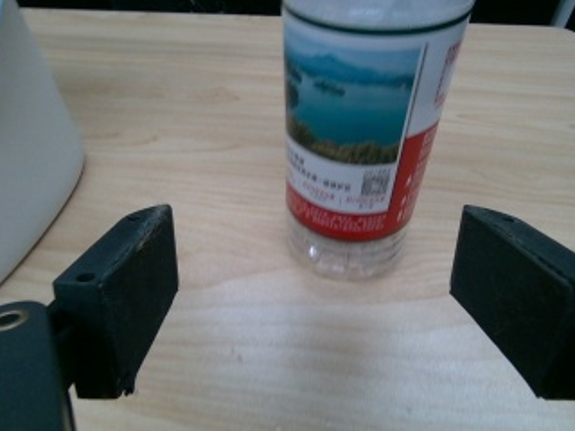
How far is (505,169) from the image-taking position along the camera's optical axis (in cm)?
25.2

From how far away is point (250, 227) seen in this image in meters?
0.228

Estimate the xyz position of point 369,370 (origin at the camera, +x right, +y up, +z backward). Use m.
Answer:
(0.035, -0.067, -0.170)

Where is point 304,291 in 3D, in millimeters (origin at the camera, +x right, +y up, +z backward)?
(9, -38, -197)

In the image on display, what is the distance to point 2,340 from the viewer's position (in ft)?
0.185

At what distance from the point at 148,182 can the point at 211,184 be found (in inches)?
1.70

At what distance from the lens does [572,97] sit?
11.95 inches

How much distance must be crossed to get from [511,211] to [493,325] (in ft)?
0.551

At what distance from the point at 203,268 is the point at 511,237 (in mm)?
159

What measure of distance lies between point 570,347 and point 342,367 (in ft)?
0.375

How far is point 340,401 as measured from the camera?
162mm

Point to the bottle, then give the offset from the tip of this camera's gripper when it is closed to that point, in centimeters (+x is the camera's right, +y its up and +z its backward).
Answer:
(365, 135), offset (1.9, 3.4, -2.0)

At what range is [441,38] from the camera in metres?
0.113

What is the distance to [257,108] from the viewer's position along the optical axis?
31.2cm

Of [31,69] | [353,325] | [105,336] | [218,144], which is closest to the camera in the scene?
[105,336]

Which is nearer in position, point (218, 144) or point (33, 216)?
point (33, 216)

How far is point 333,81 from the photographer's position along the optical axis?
12.3 cm

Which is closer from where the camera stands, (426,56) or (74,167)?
(426,56)
